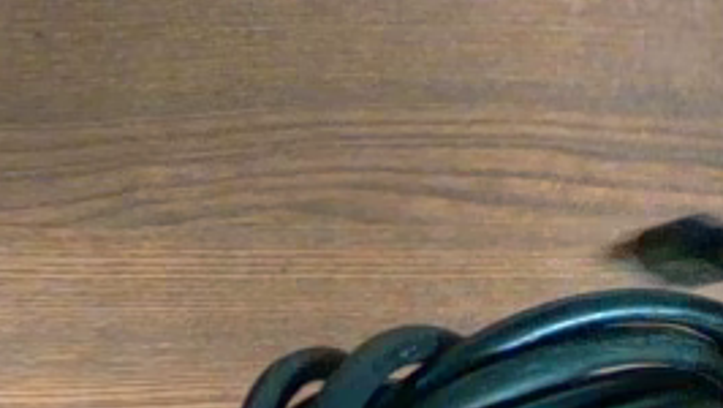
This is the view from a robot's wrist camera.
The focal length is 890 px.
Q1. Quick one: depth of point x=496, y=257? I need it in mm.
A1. 334mm

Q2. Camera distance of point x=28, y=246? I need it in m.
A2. 0.296m

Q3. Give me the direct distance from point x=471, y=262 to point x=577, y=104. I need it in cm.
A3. 7.5cm

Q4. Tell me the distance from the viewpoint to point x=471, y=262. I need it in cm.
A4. 33.1cm

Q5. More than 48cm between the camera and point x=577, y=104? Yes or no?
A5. no

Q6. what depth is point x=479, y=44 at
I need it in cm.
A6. 34.6cm

